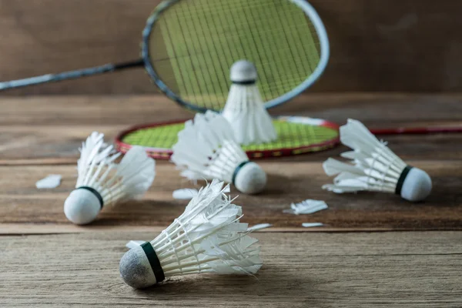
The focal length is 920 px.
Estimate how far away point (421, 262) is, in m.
0.637
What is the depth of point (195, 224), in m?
0.599
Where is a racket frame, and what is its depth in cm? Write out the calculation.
Location: (249, 153)
Opposite edges: (114, 141), (339, 142)
Size in the image = sqrt((339 - 114)**2 + (142 - 141)**2) = 225 px
Physical size ~ 22.4 cm
Depth = focal length * physical size / size in the image = 920 * 22.4 / 225 = 91.6 cm
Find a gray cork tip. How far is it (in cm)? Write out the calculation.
Location: (136, 269)
Opposite edges: (128, 250), (145, 287)
Size in the image = sqrt((145 - 128)**2 + (287 - 250)**2) = 41 px
Physical size ~ 2.6 cm
Depth = focal length * physical size / size in the image = 920 * 2.6 / 41 = 58.3 cm
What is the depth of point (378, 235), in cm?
68.7
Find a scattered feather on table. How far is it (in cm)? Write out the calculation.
Location: (306, 207)
Opposite edges: (282, 211), (326, 204)
Size in the image = sqrt((326 - 282)**2 + (211 - 204)**2) = 45 px
Physical size ~ 3.6 cm
Depth = focal length * physical size / size in the image = 920 * 3.6 / 45 = 73.6 cm
